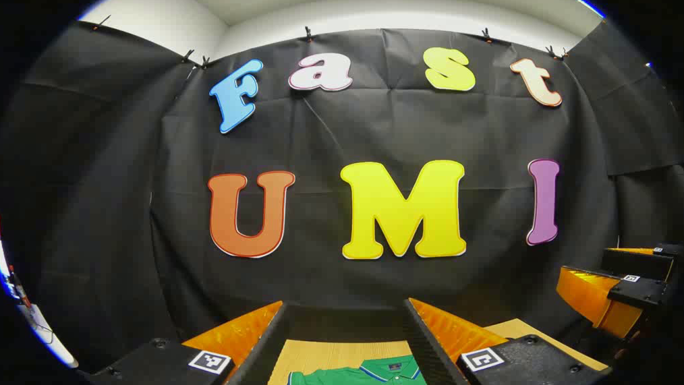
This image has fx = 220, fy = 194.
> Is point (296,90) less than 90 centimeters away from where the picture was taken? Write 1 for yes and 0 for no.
1
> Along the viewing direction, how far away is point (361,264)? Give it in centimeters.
Around 51.3 centimeters
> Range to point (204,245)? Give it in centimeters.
Around 54.3 centimeters
